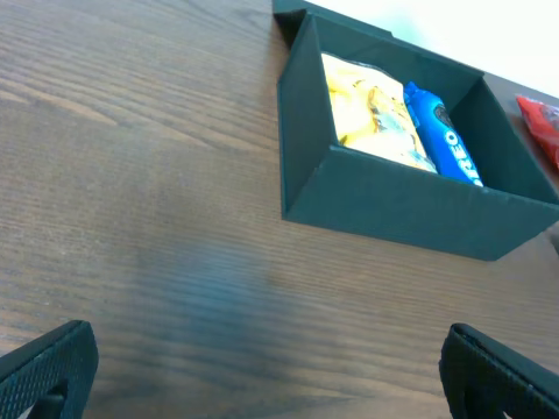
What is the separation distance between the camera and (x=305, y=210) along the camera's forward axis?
278 mm

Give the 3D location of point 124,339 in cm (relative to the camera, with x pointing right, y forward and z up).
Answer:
(-8.3, 19.7, -6.9)

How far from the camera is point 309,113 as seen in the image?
28.7 centimetres

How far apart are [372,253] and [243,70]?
0.754ft

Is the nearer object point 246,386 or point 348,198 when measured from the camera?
point 246,386

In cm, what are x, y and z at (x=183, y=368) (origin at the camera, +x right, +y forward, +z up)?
(-5.1, 19.9, -8.5)

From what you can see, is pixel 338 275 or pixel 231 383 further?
pixel 338 275

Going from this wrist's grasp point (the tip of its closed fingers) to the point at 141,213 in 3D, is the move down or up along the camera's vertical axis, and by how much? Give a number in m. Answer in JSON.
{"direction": "up", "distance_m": 0.031}

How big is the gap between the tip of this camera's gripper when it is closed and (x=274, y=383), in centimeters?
13.3

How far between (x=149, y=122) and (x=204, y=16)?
8.04 inches

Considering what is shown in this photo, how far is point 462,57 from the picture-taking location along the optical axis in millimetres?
650

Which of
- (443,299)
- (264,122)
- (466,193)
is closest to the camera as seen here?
(466,193)

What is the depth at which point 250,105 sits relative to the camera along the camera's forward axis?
36.0 centimetres

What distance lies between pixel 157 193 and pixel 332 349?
0.510ft

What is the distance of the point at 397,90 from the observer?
1.278 feet

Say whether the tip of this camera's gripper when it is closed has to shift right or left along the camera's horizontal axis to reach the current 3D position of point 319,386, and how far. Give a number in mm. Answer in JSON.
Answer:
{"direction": "right", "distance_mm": 27}

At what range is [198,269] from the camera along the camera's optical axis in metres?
0.237

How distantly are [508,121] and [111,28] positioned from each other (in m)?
0.382

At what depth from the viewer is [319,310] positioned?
251 mm

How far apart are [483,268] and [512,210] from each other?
0.249 feet

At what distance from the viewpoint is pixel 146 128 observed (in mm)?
293

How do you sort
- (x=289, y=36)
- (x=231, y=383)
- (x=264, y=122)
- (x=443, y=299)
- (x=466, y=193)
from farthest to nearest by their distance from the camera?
(x=289, y=36) > (x=264, y=122) > (x=443, y=299) > (x=466, y=193) > (x=231, y=383)

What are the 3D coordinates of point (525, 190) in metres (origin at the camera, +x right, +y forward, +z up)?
(0.203, 0.317, 0.016)

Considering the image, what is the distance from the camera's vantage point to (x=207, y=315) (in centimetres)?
22.1

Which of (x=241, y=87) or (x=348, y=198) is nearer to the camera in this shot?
(x=348, y=198)

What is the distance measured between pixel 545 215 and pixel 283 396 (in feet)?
0.767

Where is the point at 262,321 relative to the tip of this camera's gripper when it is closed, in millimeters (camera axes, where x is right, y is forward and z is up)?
(-6, 136, -35)
